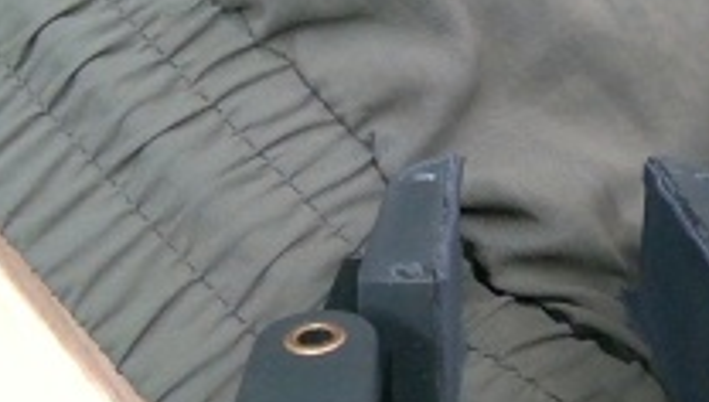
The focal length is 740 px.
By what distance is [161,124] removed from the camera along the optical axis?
14.1cm

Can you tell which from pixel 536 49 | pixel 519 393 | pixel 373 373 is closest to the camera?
pixel 373 373

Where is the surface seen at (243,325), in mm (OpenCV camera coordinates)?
(-15, 17, 107)

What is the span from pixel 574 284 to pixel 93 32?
103 millimetres

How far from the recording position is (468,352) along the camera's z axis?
10.1 cm

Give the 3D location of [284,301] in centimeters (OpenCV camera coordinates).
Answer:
(-0.9, 1.4, 10.7)

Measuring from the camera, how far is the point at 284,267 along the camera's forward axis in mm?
108

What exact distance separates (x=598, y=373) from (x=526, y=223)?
0.026 metres

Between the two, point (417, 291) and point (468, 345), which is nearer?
point (417, 291)

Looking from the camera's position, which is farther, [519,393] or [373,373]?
[519,393]

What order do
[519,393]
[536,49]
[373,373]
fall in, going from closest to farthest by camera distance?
[373,373] → [519,393] → [536,49]

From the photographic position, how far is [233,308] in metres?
0.109

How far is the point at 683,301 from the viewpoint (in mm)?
81

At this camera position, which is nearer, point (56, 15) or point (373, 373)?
point (373, 373)

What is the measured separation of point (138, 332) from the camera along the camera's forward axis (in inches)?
4.32

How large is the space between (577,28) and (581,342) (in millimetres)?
61

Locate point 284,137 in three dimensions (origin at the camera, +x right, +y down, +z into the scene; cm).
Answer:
(-1.2, -1.1, 13.4)

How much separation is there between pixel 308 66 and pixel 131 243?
0.151 ft

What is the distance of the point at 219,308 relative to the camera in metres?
0.109

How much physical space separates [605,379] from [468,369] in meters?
0.019

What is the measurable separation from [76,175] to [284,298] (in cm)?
5.6

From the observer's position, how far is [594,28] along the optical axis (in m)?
0.132

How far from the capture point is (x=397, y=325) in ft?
0.245
